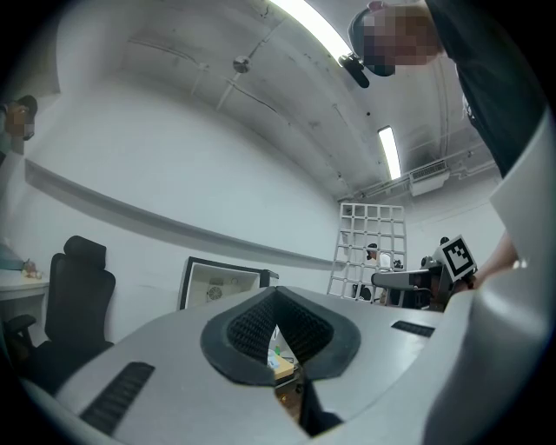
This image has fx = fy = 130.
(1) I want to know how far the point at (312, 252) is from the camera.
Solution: 1.721 m.
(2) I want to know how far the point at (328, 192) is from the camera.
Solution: 2.777 m.
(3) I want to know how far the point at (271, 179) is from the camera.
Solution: 1.597 m.
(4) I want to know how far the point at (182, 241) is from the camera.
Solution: 0.871 m.
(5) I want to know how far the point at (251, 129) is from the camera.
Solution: 1.644 m.
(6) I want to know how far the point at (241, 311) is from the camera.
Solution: 0.065 m.
